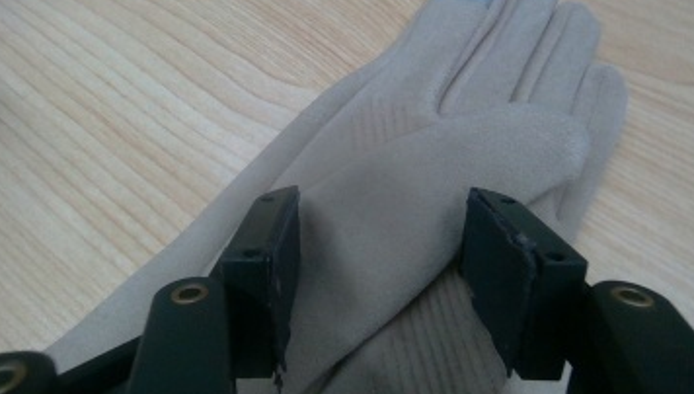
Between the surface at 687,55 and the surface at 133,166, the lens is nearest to the surface at 133,166.
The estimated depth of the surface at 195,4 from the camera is 0.164 m.
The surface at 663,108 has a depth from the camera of 0.142 m.
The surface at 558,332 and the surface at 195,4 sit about 0.165 m from each other.
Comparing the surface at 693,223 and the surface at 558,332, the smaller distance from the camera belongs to the surface at 558,332.
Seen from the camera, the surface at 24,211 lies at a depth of 0.119 m.
